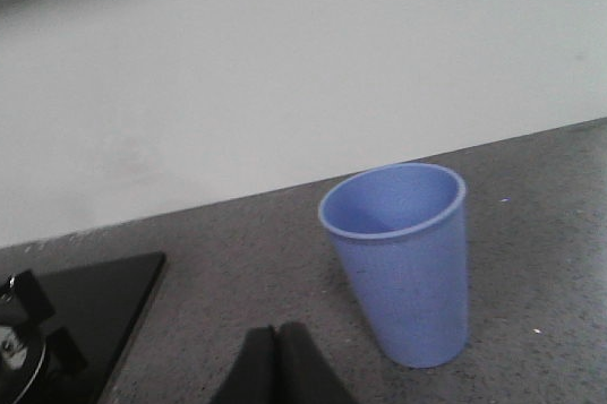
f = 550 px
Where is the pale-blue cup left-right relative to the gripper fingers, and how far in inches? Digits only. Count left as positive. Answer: -2.6
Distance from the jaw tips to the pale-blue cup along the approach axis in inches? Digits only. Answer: 6.3
